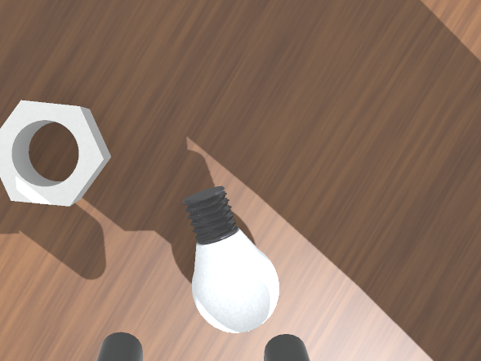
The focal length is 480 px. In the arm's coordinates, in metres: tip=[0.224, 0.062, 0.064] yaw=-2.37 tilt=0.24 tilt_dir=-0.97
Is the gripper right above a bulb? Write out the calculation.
Bulb: at (229, 267)
Going straight down, the gripper lands at: (198, 311)
Offset right in the picture ≈ 0.007 m
Offset up in the picture ≈ 0.018 m
Picture right, in the arm's axes = (cos(yaw), sin(yaw)) = (cos(-2.37), sin(-2.37)) = (-0.717, -0.697)
Picture up, in the arm's axes = (-sin(yaw), cos(yaw)) = (0.697, -0.717)
Move = offset right * picture right + offset up * picture up = 0.007 * (-0.717, -0.697) + 0.018 * (0.697, -0.717) = (0.008, -0.018) m
Target = tip + move = (0.224, 0.062) + (0.008, -0.018) = (0.232, 0.044) m
Distance to move = sqrt(0.008^2 + (-0.018)^2) = 0.01970 m
Lined up (within 0.02 m)? 0.01970 < 0.02, so yes
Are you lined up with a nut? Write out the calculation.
Nut: at (19, 162)
Going straight down, the gripper lands at: (198, 311)
Offset right in the picture ≈ -0.047 m
Offset up in the picture ≈ 0.043 m
Picture right, in the arm's axes = (cos(yaw), sin(yaw)) = (cos(-2.37), sin(-2.37)) = (-0.717, -0.697)
Picture up, in the arm's axes = (-sin(yaw), cos(yaw)) = (0.697, -0.717)
Move = offset right * picture right + offset up * picture up = -0.047 * (-0.717, -0.697) + 0.043 * (0.697, -0.717) = (0.064, 0.002) m
Target = tip + move = (0.224, 0.062) + (0.064, 0.002) = (0.288, 0.064) m
Distance to move = sqrt(0.064^2 + 0.002^2) = 0.064 m
Lined up (within 0.02 m)? 0.064 >= 0.02, so no
